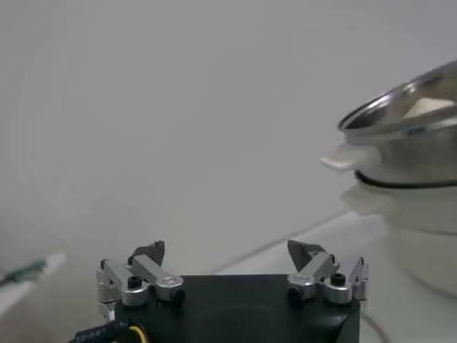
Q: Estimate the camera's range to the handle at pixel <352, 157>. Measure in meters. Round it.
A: 0.35 m.
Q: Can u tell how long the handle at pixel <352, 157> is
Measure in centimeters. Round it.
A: 7 cm.
